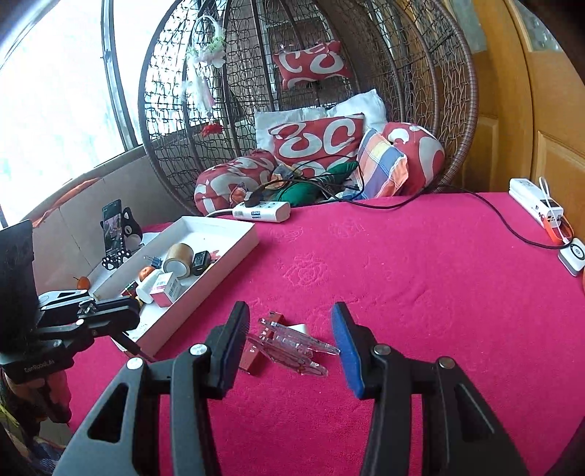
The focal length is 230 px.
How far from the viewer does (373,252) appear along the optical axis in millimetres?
314

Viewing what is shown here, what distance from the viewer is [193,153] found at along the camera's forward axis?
2.382ft

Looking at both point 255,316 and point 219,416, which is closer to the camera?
point 219,416

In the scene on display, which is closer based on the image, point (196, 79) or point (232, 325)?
point (232, 325)

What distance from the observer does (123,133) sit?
67.6 cm

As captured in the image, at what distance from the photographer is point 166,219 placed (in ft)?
2.663

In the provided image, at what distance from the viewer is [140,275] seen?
36.2 centimetres

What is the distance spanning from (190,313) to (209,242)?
0.197 meters

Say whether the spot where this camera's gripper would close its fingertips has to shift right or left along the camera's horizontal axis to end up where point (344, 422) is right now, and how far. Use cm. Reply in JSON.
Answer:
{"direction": "right", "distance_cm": 4.5}

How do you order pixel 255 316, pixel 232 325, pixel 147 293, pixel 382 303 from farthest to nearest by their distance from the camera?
pixel 147 293 > pixel 255 316 > pixel 382 303 > pixel 232 325

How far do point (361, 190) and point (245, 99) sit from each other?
0.743 metres

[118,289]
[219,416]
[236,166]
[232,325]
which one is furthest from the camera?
[236,166]

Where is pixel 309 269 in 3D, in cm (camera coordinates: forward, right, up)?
(32.1, 2.8, -3.2)

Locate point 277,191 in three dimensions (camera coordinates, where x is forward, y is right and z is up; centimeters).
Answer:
(70.0, -4.1, 17.6)

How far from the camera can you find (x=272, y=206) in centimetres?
45.9

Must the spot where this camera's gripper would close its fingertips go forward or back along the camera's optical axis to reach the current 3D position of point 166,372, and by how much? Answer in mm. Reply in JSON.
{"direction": "back", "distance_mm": 63}

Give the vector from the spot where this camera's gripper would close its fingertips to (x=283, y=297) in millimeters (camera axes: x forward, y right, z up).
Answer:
(159, -10, -30)

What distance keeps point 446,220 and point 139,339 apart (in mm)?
498

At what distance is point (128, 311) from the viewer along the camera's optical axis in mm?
125

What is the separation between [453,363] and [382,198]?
417 mm

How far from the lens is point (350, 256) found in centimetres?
32.0

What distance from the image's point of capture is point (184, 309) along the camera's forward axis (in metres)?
0.284

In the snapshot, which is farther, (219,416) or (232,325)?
(219,416)

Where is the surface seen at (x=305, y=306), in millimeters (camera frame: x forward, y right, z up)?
(268, 18, -73)

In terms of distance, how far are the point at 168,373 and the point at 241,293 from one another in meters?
0.250

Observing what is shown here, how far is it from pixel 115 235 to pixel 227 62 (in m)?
0.831

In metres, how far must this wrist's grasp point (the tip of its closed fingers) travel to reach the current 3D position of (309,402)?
0.114
